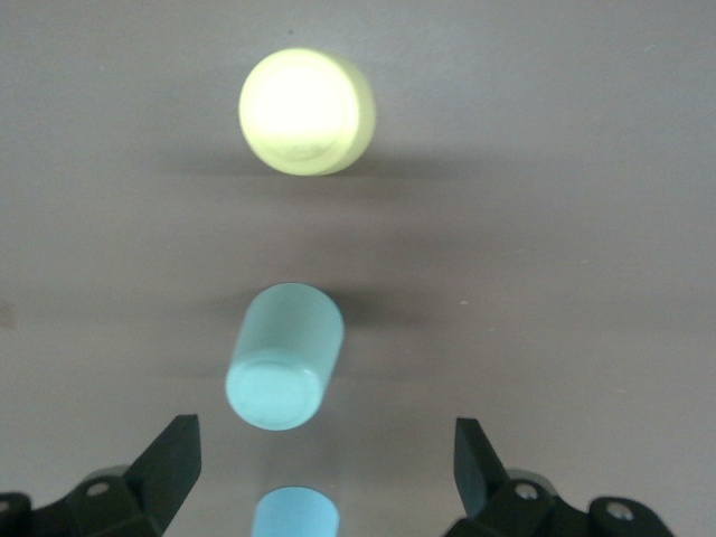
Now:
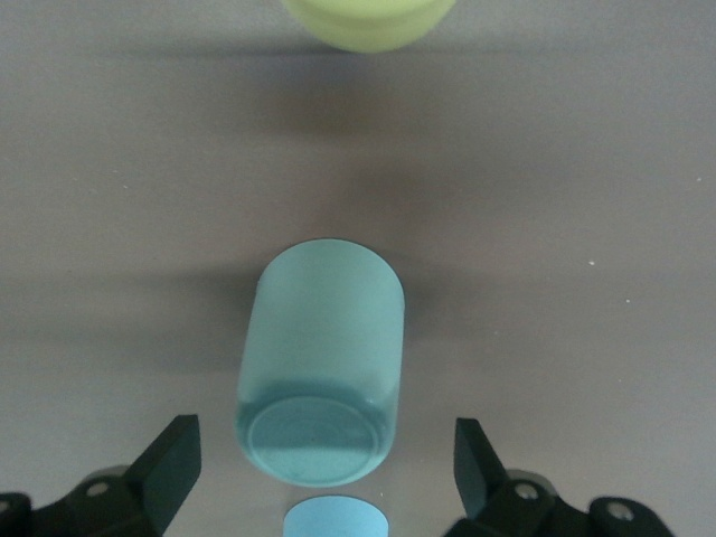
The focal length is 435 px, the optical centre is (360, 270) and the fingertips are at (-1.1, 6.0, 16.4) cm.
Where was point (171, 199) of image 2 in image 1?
[195, 255]
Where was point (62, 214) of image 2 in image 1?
[122, 262]
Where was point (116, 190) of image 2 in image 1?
[160, 249]
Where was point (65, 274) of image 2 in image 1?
[116, 301]
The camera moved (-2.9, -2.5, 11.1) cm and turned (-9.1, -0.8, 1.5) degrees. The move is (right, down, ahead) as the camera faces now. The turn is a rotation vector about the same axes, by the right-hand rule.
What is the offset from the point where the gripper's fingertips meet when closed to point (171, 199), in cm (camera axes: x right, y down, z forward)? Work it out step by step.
In image 1: (195, 255)
Lens distortion: small
Corrected for the turn = (195, 255) rotated by (9.1, 0.8, -1.5) degrees = (198, 189)
Parallax in x = 198 - 171 = 27 px
Pixels from centre = 198 - 360 = -162 px
Depth = (focal length × move right - pixels from centre × move ahead) / parallax = (435 × (-2.9) - (-162) × 11.1) / 27 = (-1261.5 - (-1798.2)) / 27 = 536.7 / 27 = 19.9 cm
Right of the camera = (x - centre x) × depth / focal length = (171 - 360) × 19.9 / 435 = -8.6 cm
Down from the camera = (y - centre y) × depth / focal length = (199 - 270) × 19.9 / 435 = -3.2 cm
Offset = (right, down, depth) - fingertips = (-8.6, -3.2, 19.9) - (-1.1, 6.0, 16.4) = (-7.5, -9.2, 3.5) cm
Is that point where the fingertips would close? no
